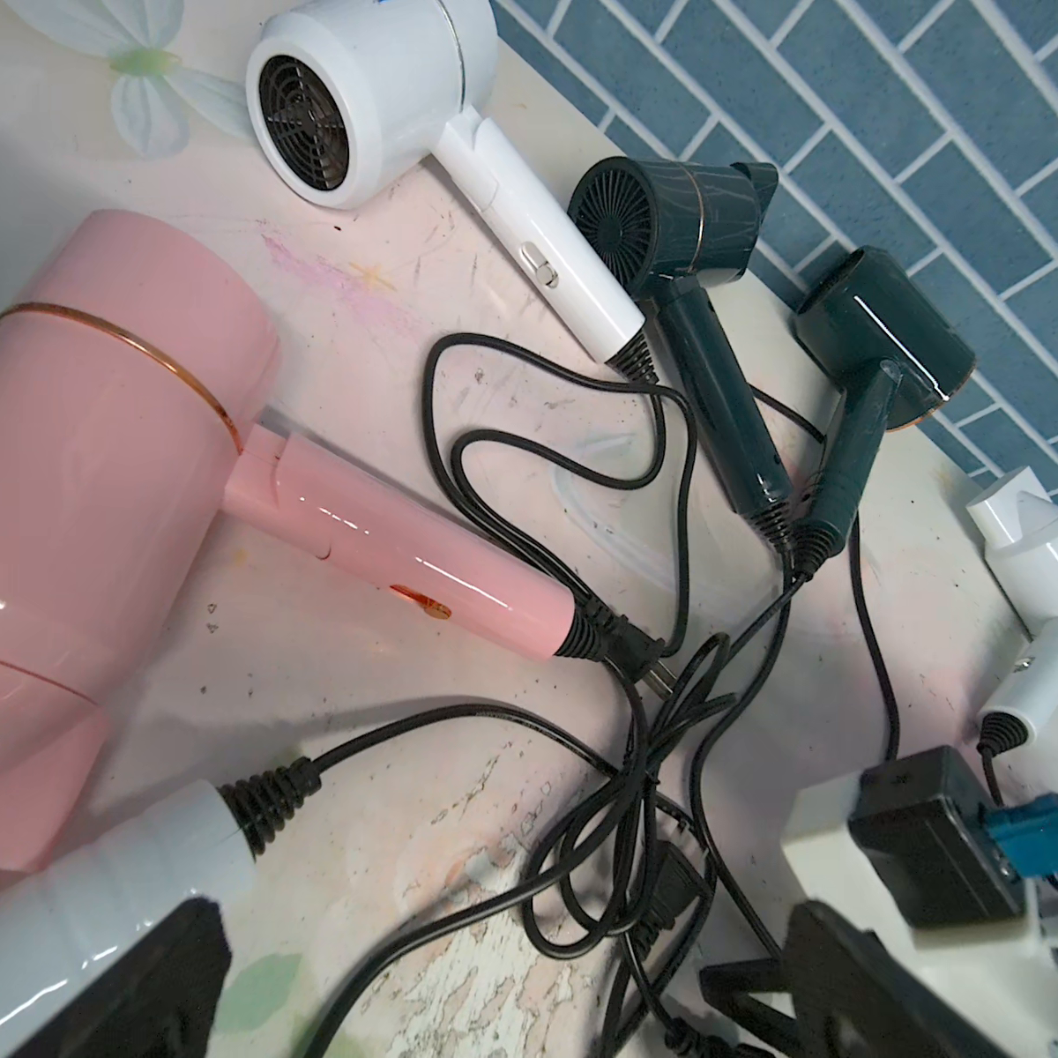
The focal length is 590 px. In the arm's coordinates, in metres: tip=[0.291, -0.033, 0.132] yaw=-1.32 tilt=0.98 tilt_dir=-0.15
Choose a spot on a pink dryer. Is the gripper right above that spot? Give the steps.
Pink dryer: at (66, 514)
Where the gripper would land: (322, 872)
Error right in the picture ≈ -0.083 m
Error up in the picture ≈ 0.077 m
Picture right, in the arm's axes = (cos(yaw), sin(yaw)) = (cos(-1.32), sin(-1.32)) = (0.248, -0.969)
Picture up, in the arm's axes = (-sin(yaw), cos(yaw)) = (0.969, 0.248)
Move = error right × picture right + error up × picture up = -0.083 × (0.248, -0.969) + 0.077 × (0.969, 0.248) = (0.054, 0.100) m
New position = tip + move = (0.291, -0.033) + (0.054, 0.100) = (0.345, 0.067) m
Distance to move = √(0.054² + 0.100²) = 0.114 m
Lined up (within 0.02 m)? 0.114 ≥ 0.02, so no
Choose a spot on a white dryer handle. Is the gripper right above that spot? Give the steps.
White dryer handle: at (47, 918)
Where the gripper would land: (322, 872)
Error right in the picture ≈ -0.069 m
Error up in the picture ≈ -0.006 m
Picture right, in the arm's axes = (cos(yaw), sin(yaw)) = (cos(-1.32), sin(-1.32)) = (0.248, -0.969)
Picture up, in the arm's axes = (-sin(yaw), cos(yaw)) = (0.969, 0.248)
Move = error right × picture right + error up × picture up = -0.069 × (0.248, -0.969) + (-0.006) × (0.969, 0.248) = (-0.023, 0.065) m
New position = tip + move = (0.291, -0.033) + (-0.023, 0.065) = (0.268, 0.032) m
Distance to move = √((-0.023)² + 0.065²) = 0.069 m
Lined up (within 0.02 m)? 0.069 ≥ 0.02, so no
